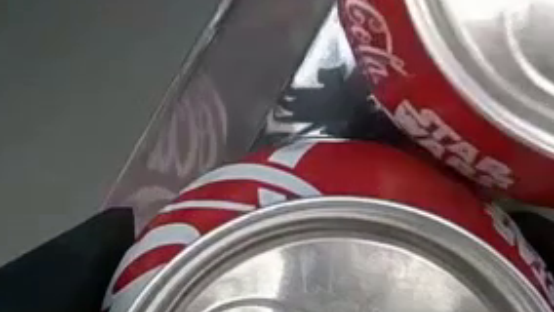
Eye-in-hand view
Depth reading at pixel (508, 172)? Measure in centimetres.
approx. 8.5 centimeters
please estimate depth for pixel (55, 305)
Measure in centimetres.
approx. 7.5 centimeters
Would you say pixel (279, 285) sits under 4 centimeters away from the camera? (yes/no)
no
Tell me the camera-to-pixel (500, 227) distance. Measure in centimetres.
approx. 8.7 centimeters
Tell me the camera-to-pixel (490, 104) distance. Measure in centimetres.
approx. 7.8 centimeters
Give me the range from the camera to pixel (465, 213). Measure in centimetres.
approx. 8.5 centimeters
